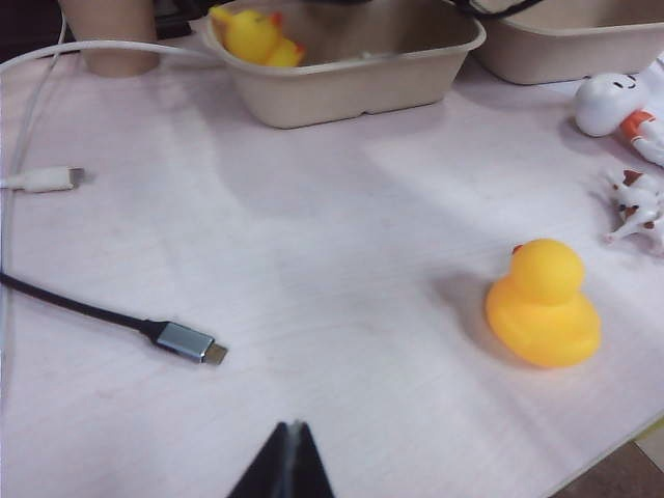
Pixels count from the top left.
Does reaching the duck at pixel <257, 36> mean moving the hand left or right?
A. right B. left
B

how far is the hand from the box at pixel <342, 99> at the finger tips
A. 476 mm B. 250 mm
B

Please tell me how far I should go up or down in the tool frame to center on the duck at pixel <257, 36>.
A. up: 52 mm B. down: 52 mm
A

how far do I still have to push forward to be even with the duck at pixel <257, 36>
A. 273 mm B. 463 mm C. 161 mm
A

